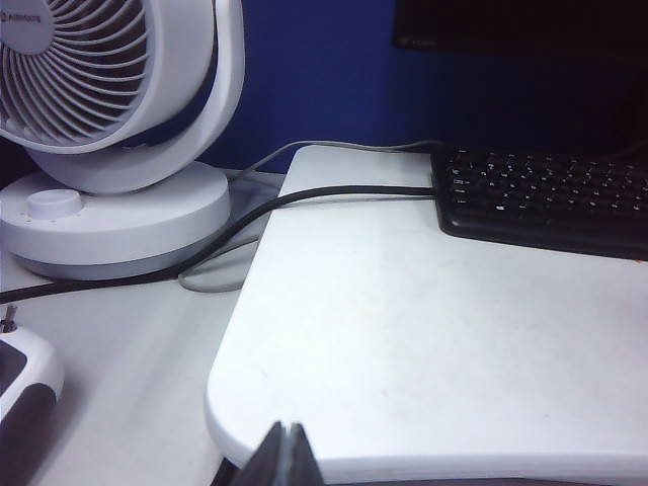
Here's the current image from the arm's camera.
viewer distance to the spot at pixel (588, 203): 40.8 cm
viewer distance to the spot at pixel (105, 29): 31.1 cm
viewer distance to the spot at pixel (620, 22): 39.9 cm
viewer distance to the spot at pixel (226, 38): 37.7 cm
viewer distance to the spot at pixel (127, 324): 33.8 cm
